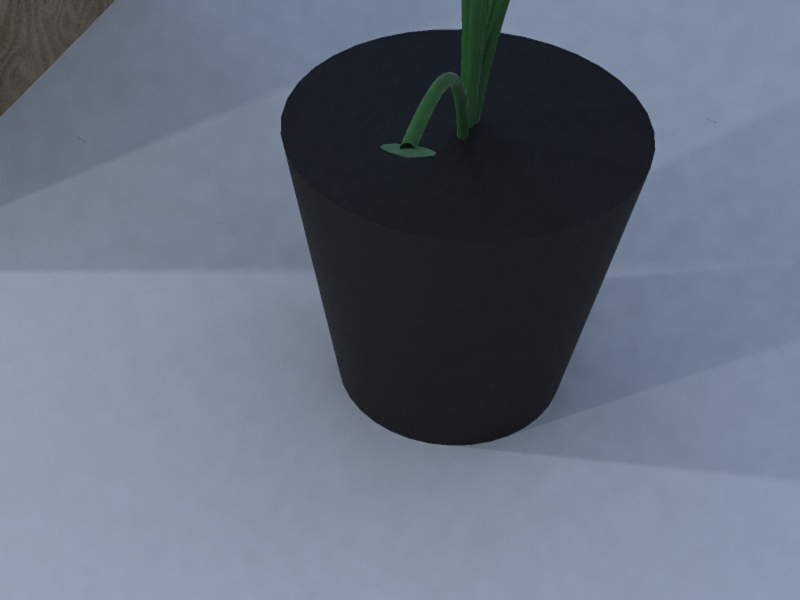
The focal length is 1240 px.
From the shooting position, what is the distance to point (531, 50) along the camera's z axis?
0.448 m

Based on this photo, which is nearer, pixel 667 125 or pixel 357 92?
pixel 357 92

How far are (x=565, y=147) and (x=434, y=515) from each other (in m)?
0.134

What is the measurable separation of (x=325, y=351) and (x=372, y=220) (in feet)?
0.415

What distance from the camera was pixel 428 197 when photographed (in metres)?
0.382

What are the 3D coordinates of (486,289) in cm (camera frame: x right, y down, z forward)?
(2.7, -0.3, 38.4)

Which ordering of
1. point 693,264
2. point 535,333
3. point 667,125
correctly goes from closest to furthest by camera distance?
point 535,333 < point 693,264 < point 667,125

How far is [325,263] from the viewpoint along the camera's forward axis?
0.412 metres

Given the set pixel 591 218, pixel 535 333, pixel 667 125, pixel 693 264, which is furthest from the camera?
pixel 667 125

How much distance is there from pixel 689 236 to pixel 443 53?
0.165 m

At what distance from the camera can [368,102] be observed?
420 mm

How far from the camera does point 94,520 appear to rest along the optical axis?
1.394ft

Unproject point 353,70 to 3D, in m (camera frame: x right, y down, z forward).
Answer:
(-0.016, -0.080, 0.435)

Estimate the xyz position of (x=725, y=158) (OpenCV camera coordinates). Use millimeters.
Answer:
(156, -68, 595)

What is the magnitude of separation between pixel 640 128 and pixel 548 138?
3.2 cm

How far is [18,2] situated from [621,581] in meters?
0.395

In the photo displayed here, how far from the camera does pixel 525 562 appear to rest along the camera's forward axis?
16.41 inches

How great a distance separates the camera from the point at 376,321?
0.410 meters

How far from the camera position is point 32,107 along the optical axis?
0.611m

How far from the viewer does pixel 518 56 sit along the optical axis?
1.460 ft

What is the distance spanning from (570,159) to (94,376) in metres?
0.202

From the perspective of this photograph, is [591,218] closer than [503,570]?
Yes

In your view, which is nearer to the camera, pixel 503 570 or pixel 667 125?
pixel 503 570
